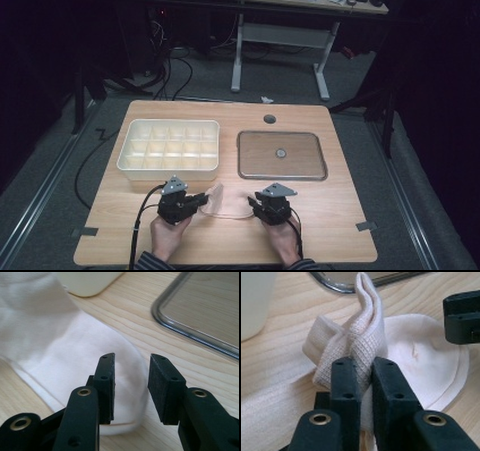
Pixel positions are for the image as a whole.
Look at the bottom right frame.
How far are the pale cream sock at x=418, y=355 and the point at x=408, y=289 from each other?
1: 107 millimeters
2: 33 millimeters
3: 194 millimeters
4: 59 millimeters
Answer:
1: 107 millimeters
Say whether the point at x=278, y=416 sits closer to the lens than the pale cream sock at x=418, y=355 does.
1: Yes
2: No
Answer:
1: Yes
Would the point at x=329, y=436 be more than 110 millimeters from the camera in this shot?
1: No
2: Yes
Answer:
1: No
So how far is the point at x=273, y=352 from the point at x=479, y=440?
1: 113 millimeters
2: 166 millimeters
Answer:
2: 166 millimeters
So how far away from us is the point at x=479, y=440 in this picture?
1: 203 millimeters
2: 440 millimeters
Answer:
1: 203 millimeters
